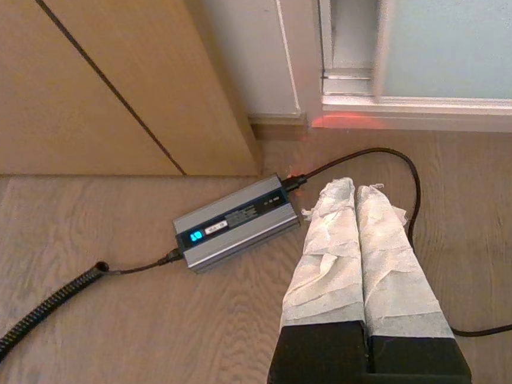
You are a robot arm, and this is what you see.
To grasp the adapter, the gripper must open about 112 mm.
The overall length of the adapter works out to 228 mm.
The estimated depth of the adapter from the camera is 752 mm.
